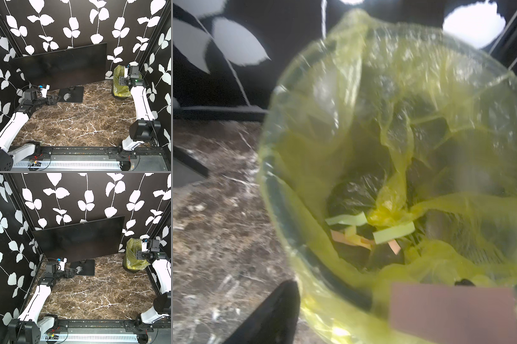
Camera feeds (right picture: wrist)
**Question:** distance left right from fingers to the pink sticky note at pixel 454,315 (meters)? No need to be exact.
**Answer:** 0.03 to the right

